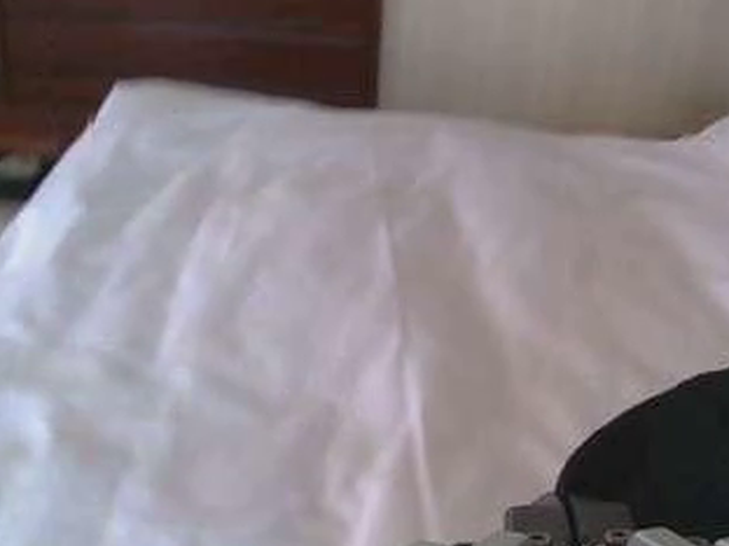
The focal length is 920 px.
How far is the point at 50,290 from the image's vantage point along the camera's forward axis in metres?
0.935

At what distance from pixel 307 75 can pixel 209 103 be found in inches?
59.68

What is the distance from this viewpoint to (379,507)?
63.7cm

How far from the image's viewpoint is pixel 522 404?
77.3 centimetres

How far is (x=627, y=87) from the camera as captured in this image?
138.92 inches

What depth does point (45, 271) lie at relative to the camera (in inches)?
38.36

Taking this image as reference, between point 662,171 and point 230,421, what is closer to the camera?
point 230,421

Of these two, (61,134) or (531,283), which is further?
(61,134)

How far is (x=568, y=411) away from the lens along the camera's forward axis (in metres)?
0.764

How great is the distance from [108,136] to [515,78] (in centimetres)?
239.0

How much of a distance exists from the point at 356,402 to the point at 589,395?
0.205m

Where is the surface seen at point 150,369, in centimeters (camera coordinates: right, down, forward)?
(-17.3, 8.1, 79.5)

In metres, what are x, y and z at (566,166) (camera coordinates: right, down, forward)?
(0.310, -0.164, 1.394)

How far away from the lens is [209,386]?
77.5 cm

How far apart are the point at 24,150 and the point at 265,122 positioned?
400 millimetres

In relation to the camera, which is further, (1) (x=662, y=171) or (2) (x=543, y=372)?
(1) (x=662, y=171)

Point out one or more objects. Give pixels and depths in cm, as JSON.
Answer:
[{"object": "smooth white sheet", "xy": [349, 323], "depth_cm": 87.3}]

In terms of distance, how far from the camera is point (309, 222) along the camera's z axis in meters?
1.087
